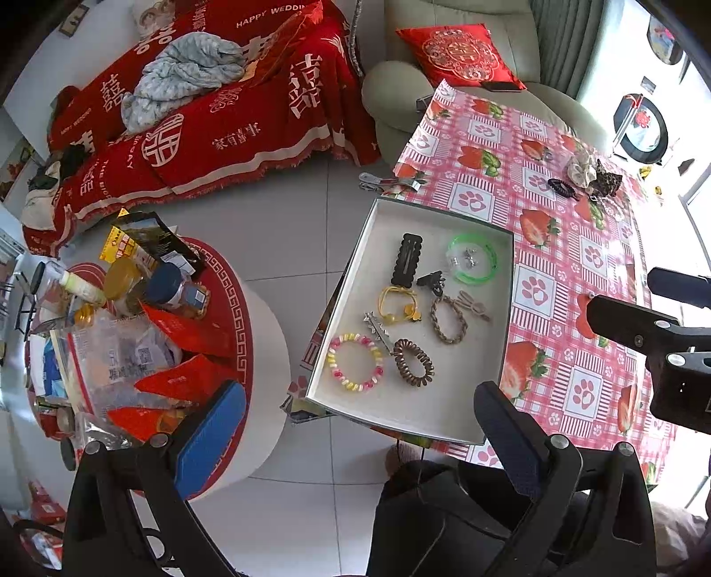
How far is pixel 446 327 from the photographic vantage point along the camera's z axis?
0.331 m

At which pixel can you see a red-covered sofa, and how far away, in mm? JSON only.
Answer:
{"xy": [200, 116], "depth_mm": 798}

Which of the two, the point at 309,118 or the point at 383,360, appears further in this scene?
the point at 309,118

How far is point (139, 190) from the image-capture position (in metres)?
0.993

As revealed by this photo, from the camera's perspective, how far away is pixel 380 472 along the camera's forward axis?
0.747m

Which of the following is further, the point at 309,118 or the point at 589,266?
the point at 309,118

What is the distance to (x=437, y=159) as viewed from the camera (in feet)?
1.465

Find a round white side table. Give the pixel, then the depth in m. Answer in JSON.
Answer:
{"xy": [262, 355], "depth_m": 0.598}

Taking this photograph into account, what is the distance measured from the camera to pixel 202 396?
0.423 meters

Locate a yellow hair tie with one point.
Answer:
(397, 303)

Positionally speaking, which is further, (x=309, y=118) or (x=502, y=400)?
(x=309, y=118)

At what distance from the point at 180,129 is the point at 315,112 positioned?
0.606 m

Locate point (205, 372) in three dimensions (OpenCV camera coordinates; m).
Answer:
(-0.249, 0.113, 0.387)

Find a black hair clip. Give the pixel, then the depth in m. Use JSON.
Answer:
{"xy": [406, 259], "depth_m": 0.363}

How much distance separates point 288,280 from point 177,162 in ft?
2.574

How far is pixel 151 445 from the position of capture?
59mm

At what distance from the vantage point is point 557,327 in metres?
0.321

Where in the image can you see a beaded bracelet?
[356, 369]

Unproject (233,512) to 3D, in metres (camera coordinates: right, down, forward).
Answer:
(-0.469, 0.783, 0.721)

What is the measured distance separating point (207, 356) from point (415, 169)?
514 millimetres

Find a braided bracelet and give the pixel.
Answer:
(449,312)

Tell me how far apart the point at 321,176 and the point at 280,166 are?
0.636 ft

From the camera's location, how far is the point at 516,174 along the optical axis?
1.382ft
